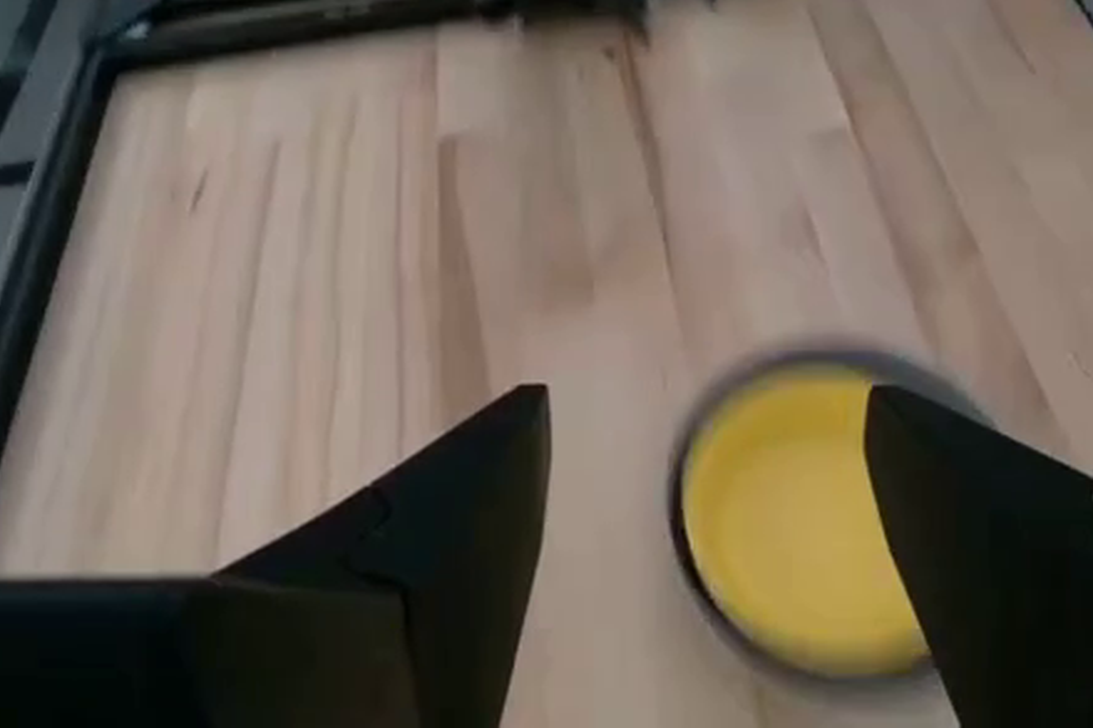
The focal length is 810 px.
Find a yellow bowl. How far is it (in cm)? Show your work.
Location: (778, 537)
Edges: (764, 363), (812, 672)
Size in the image = √((812 - 764)² + (672 - 363)²) = 313 px
Physical size ≈ 13.3 cm
Distance = focal length · physical size / size in the image = 810 · 13.3 / 313 = 34.4 cm
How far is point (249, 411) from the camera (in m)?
0.46
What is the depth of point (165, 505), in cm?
43.1
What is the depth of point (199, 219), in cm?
54.3
